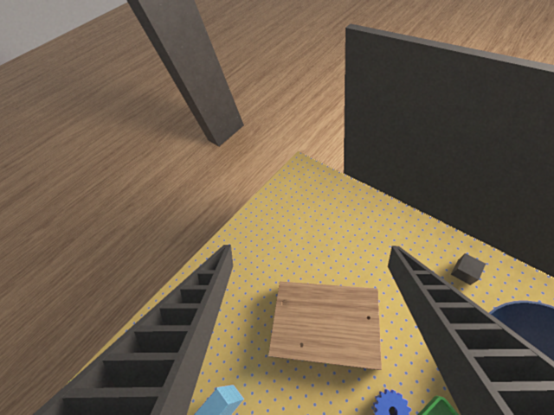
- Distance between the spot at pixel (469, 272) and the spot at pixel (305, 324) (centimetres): 27.4 centimetres
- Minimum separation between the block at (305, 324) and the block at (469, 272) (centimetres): 13.3 centimetres
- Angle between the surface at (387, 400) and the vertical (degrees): 90°
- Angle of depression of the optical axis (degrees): 55°
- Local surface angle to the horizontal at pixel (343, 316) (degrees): 0°
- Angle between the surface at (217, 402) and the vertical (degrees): 90°
